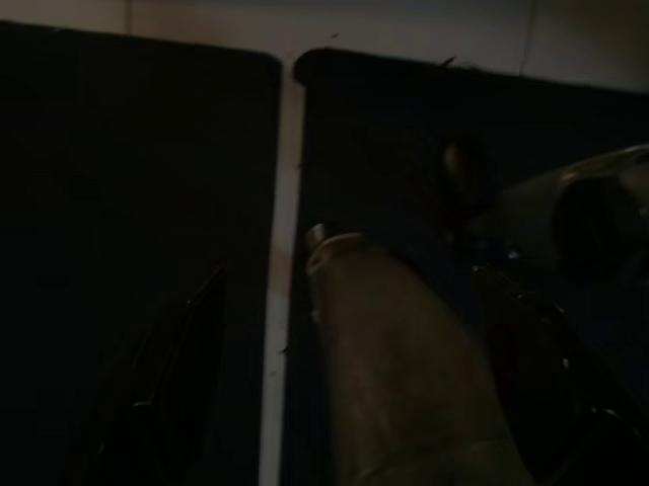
Ranking the spot at 269,465 and the spot at 158,366 by depth, the farther comes out as the spot at 269,465.
The camera sees the spot at 479,187 at a depth of 617 mm.
Between the spot at 269,465 and the spot at 251,457, the distance is 31 mm.
Seen from the camera, the spot at 251,457 lies at a depth of 620 mm.
The camera sees the spot at 261,420 at a depth of 617 mm.
From where the picture was taken, the spot at 295,59 is about 590 mm away.
The distance from the camera to the spot at 273,100 is 588 mm.
